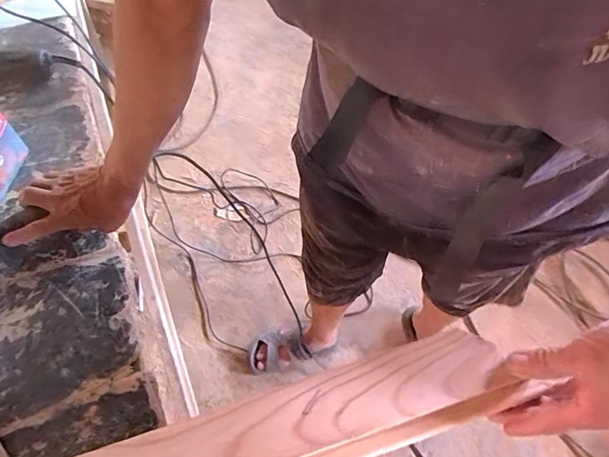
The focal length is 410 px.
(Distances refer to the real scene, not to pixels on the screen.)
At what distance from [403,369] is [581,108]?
25.2 centimetres

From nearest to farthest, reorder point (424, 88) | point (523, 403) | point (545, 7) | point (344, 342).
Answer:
point (545, 7) < point (424, 88) < point (523, 403) < point (344, 342)

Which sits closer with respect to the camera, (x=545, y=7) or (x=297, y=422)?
(x=545, y=7)

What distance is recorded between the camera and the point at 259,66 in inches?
74.28

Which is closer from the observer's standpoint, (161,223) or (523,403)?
(523,403)

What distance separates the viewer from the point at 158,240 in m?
1.339

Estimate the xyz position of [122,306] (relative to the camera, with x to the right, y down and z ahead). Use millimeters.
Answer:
(-240, 102, 509)

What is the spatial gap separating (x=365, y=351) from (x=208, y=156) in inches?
35.61

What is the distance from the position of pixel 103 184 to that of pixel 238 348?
803 millimetres

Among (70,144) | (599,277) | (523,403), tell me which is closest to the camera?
(523,403)

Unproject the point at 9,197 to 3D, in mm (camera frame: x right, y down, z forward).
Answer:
(-456, -48, 579)

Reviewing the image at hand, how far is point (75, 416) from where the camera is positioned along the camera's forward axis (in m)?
0.432

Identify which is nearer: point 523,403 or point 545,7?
point 545,7

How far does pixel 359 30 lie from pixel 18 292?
524 mm

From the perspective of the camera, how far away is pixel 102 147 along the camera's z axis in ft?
2.149

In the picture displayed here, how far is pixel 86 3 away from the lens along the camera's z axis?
4.229ft

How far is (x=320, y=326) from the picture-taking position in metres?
1.075

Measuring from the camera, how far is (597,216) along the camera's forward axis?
0.488 metres

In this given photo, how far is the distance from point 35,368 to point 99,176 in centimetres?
24.8

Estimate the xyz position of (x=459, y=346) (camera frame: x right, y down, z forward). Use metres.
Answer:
(0.141, 0.110, 0.401)

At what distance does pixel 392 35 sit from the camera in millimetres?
242

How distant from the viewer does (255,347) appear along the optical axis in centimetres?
114.9

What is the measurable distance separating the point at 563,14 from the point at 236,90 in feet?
5.649
